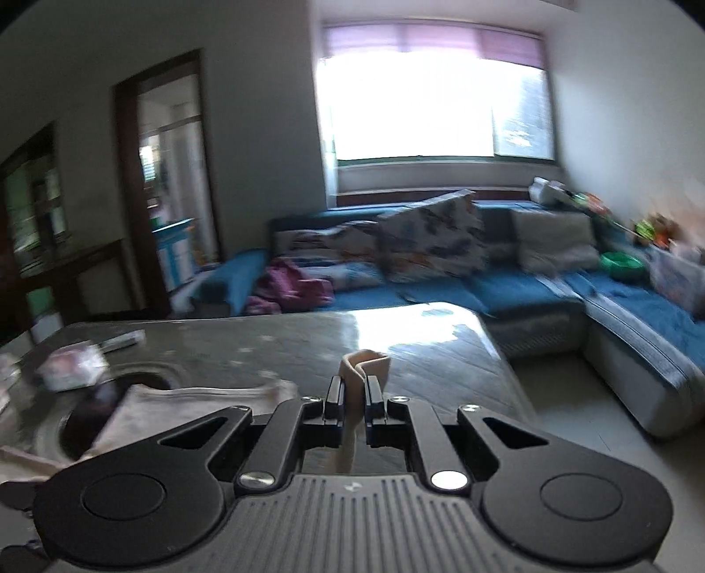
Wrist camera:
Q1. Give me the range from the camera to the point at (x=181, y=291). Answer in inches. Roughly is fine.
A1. 121

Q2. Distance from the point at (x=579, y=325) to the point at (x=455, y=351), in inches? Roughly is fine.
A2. 52

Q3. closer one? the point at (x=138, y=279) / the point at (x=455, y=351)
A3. point at (x=455, y=351)

